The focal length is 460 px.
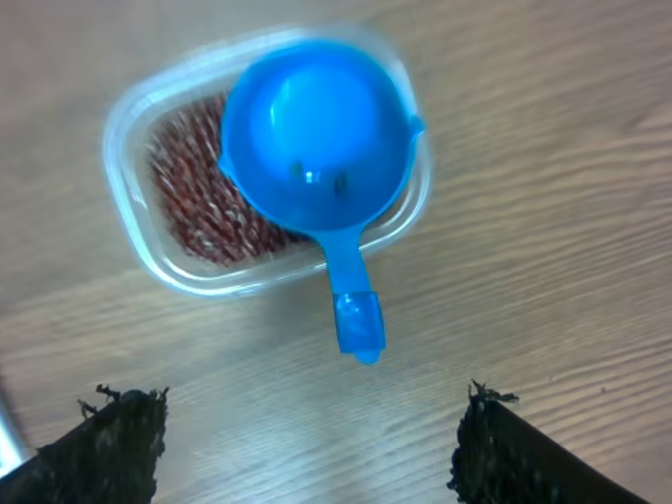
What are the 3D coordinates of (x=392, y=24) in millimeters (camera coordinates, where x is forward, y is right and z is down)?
(288, 36, -144)

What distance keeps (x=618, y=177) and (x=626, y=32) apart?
9.4cm

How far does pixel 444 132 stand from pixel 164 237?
0.189 metres

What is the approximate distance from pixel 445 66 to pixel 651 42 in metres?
0.140

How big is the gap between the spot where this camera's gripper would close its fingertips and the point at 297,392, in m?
0.241

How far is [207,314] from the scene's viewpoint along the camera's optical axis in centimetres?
30.9

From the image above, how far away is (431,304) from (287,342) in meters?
0.105

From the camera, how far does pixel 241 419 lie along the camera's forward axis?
0.324 metres

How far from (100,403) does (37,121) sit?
0.194m

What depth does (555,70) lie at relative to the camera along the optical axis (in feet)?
0.997

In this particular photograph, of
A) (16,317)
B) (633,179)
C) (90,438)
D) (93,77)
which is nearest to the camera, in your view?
(90,438)

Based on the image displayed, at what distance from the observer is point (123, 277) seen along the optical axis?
0.299m

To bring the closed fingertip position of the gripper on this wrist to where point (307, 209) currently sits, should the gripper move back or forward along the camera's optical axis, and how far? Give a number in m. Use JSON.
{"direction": "forward", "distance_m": 0.126}

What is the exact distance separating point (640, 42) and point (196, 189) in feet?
0.994

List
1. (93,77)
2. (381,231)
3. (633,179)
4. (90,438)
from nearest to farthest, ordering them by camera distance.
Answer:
1. (90,438)
2. (381,231)
3. (93,77)
4. (633,179)

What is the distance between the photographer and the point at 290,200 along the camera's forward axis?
0.221 metres

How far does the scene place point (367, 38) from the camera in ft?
0.945

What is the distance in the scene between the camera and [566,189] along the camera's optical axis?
31.9cm

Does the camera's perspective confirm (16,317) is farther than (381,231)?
Yes

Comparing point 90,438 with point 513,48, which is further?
point 513,48

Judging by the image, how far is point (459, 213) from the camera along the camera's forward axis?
31.4 centimetres

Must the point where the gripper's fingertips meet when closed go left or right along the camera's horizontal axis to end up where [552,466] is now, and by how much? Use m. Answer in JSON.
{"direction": "right", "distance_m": 0.035}

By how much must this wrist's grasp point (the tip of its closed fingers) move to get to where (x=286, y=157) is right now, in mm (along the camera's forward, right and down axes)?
(126, -20, -80)

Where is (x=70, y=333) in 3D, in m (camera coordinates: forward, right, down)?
(0.301, -0.181, 0.056)

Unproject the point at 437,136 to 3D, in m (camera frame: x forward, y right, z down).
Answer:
(0.304, 0.067, -0.077)

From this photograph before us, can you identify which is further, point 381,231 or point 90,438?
point 381,231

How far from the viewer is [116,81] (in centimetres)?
27.7
